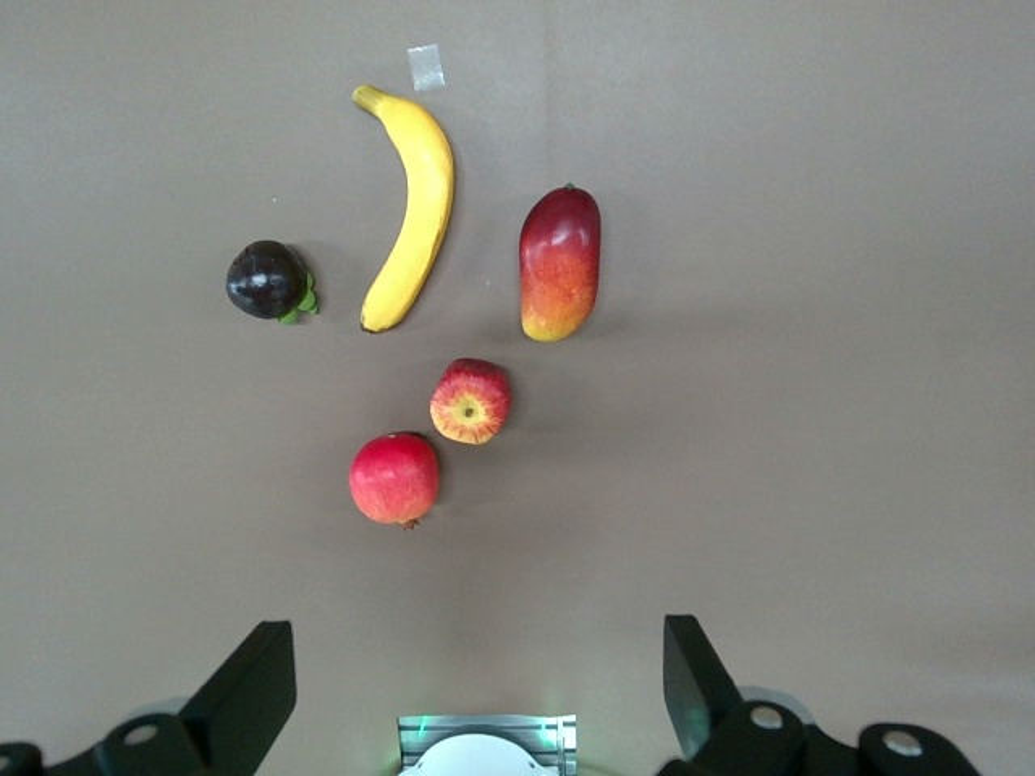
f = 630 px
[request] If a sheet slid horizontally across the camera's lens and covered the pomegranate @ (393, 479) before the mango @ (560, 262), which side did it come in from, left or right?
[reply] left
[request] If this photo were rotated a full 360 degrees, would the mango @ (560, 262) end up to the left or right of the pomegranate @ (393, 479)?
[reply] right
